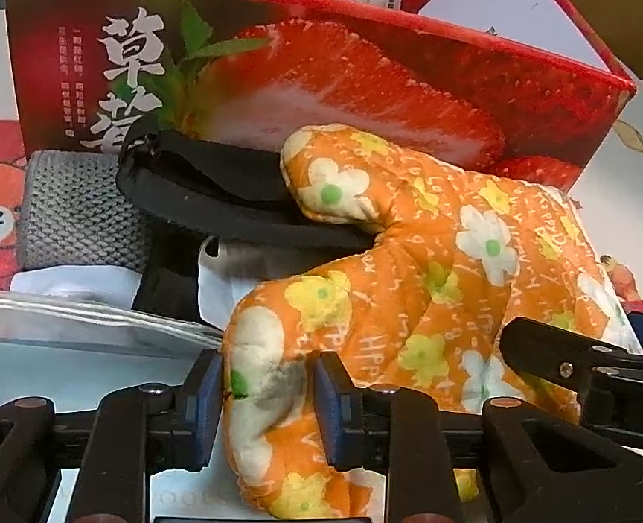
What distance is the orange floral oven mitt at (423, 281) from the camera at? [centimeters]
19.2 cm
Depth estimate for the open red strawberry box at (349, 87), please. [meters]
0.239 m
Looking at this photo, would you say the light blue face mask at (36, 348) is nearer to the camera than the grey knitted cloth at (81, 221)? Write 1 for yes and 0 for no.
1
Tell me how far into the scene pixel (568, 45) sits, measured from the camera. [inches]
11.4 in
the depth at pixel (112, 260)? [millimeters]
230 mm
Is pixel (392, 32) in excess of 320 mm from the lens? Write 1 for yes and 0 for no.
0
